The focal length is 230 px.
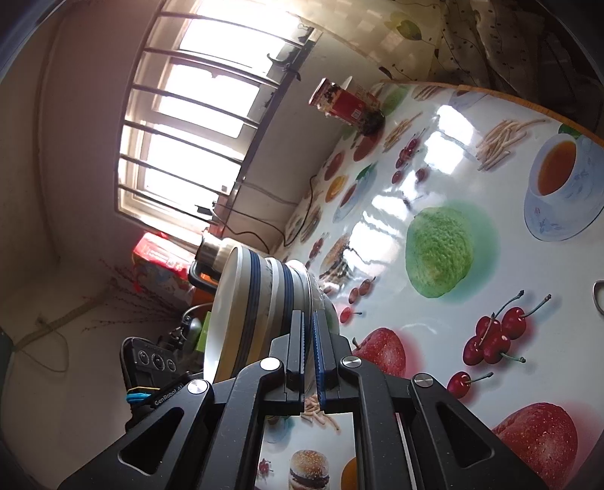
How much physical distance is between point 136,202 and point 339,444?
115.6 cm

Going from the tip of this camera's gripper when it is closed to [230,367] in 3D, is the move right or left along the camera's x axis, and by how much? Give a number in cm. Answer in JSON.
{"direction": "left", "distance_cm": 4.2}

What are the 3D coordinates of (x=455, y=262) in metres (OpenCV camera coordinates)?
(0.117, 0.005, 0.149)

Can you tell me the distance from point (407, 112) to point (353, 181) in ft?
0.52

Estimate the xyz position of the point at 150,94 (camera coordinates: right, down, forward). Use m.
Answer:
(-0.544, -0.583, 0.551)

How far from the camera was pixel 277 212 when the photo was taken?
2.616 ft

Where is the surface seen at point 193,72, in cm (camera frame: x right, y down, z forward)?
(-37.0, -63.3, 54.5)

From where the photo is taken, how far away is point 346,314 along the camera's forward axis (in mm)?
266

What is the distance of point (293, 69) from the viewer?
484 millimetres

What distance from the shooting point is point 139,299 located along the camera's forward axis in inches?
41.03

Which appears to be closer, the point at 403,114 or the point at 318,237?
the point at 403,114

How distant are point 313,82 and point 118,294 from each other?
1.43 metres

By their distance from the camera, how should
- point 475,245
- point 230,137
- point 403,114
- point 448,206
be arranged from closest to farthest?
1. point 475,245
2. point 448,206
3. point 403,114
4. point 230,137

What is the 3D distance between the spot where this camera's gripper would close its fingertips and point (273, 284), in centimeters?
2.7

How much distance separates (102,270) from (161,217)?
0.63 m

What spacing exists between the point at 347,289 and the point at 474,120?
0.818ft

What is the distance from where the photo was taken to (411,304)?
17.9cm

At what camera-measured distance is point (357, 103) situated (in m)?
0.35

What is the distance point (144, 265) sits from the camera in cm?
78.5

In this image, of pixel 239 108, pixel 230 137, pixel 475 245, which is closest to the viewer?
pixel 475 245

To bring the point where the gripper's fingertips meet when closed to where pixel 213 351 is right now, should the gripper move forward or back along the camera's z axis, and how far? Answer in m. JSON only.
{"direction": "forward", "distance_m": 0.051}

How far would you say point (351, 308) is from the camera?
0.26 meters

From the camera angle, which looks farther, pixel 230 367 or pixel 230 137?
pixel 230 137

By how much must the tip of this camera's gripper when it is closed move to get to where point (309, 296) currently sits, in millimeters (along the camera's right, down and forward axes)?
(4, -11, 15)

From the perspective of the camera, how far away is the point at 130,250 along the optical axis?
3.026 feet

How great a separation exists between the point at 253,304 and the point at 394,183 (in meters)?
0.24

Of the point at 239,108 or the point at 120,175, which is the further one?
the point at 120,175
